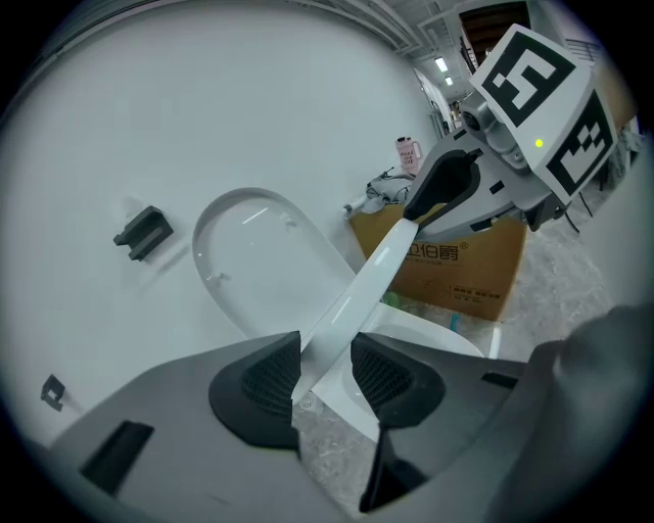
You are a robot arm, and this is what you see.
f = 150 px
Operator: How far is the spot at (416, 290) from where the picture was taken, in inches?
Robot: Approximately 33.2 inches.
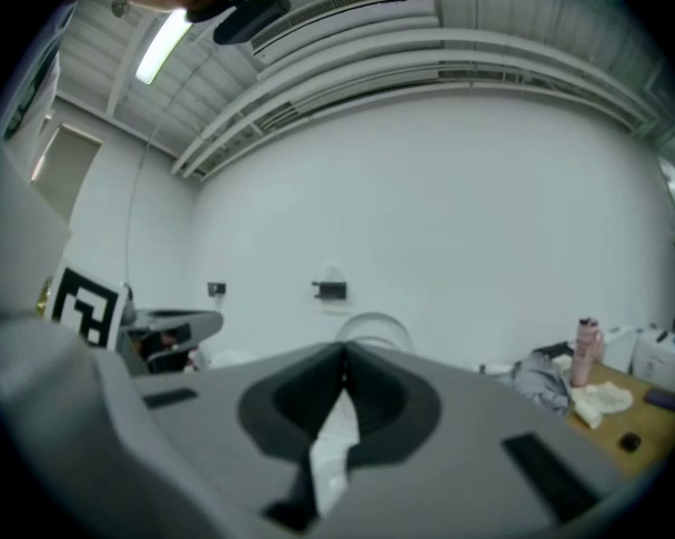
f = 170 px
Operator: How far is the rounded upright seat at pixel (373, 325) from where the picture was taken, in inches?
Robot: Approximately 26.4 inches.
